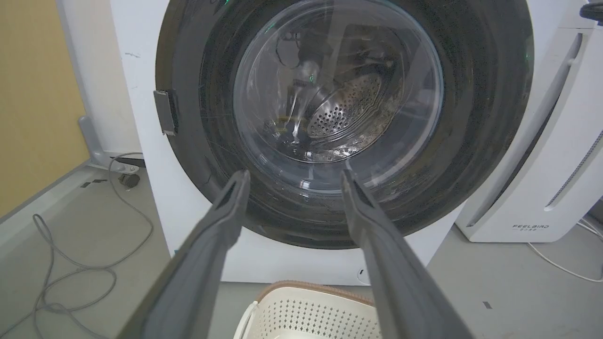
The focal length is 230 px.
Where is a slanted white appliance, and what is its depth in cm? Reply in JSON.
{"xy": [308, 87], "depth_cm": 37.1}
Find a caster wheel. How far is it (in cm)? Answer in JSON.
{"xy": [128, 179], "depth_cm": 87.4}
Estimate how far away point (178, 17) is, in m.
0.262
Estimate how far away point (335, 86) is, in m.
0.375
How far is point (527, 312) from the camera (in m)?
0.570
